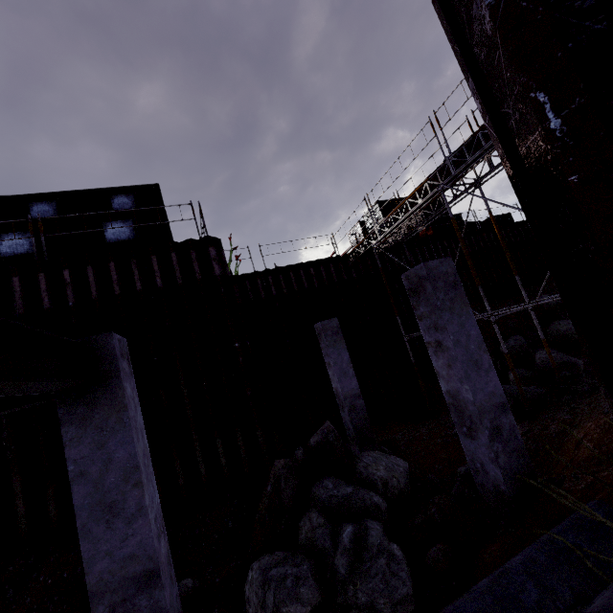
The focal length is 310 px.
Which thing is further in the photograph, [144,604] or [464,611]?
[144,604]

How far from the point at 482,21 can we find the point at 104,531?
446cm

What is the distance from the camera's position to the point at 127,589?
294cm

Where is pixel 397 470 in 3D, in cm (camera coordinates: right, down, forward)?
(195, 354, 660)

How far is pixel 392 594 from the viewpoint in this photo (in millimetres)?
3801

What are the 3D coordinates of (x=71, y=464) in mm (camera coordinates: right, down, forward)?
(-2332, 1562, 3039)

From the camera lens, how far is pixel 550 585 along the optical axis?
2.82 m

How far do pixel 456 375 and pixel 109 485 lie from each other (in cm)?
470

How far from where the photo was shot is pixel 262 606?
4082mm

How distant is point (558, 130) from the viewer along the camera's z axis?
782 mm

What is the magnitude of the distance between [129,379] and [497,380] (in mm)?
5223

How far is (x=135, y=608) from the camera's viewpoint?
115 inches

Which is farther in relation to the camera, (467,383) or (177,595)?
(467,383)

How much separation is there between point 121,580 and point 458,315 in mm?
5236

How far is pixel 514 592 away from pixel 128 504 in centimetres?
376

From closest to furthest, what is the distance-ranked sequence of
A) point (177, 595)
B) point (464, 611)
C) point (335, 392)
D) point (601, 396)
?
point (464, 611) → point (177, 595) → point (601, 396) → point (335, 392)

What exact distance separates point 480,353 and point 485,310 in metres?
12.4

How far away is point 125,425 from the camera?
3244 millimetres

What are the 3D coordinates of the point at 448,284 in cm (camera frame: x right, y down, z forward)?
(230, -35, 495)

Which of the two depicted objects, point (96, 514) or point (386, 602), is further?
point (386, 602)

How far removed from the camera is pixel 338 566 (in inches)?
167

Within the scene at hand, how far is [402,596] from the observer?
12.4 feet

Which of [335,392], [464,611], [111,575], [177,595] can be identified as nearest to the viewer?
[464,611]
